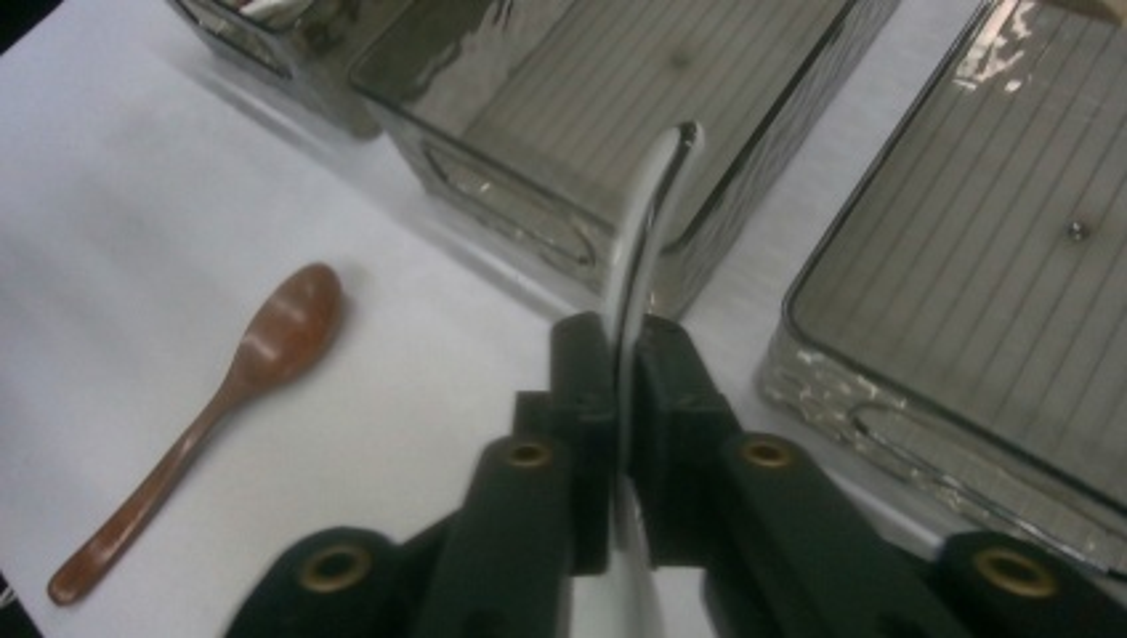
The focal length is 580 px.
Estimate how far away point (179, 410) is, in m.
0.274
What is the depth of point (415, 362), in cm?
26.3
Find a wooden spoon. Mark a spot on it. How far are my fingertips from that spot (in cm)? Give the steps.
Where the fingertips would meet: pixel (607, 352), depth ≈ 11.2 cm
Wooden spoon: pixel (291, 330), depth ≈ 25.9 cm
Ahead = object depth − fingertip depth = 25.9 − 11.2 = 14.7 cm
Right of the fingertips ≈ -13.0 cm
Down from the fingertips ≈ -0.1 cm
Distance = √(ahead² + right² + down²) = √(14.7² + (-13.0)² + (-0.1)²) = 19.6 cm
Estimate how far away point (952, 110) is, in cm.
26.0
